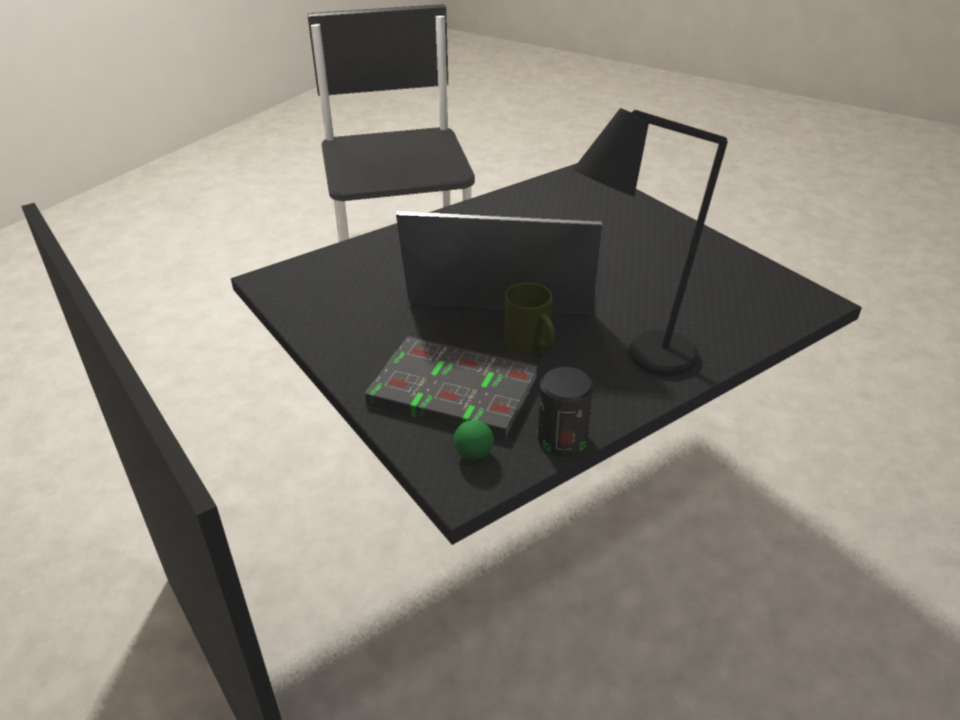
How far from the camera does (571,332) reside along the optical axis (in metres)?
1.41

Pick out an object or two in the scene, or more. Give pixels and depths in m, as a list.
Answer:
- laptop (498, 259): 1.369 m
- book (453, 385): 1.266 m

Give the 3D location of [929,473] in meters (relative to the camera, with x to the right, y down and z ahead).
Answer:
(1.161, 0.293, 2.116)

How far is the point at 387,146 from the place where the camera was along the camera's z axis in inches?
103.61

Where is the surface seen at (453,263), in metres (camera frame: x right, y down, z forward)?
(-0.045, -0.164, 1.388)

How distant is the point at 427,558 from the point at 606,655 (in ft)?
1.52

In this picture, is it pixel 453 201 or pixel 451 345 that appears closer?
pixel 451 345

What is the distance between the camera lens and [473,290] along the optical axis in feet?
4.71

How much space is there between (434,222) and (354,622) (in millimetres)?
937

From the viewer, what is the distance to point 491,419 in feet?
3.95

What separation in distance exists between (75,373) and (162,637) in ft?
3.44

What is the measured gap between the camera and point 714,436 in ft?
7.32

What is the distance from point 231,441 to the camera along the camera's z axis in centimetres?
222.7

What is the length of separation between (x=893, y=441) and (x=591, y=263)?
4.333ft

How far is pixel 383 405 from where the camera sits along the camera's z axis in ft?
4.11

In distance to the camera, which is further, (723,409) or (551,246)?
(723,409)

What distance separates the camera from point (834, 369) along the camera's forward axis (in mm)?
2453

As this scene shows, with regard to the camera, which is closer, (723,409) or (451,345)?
(451,345)
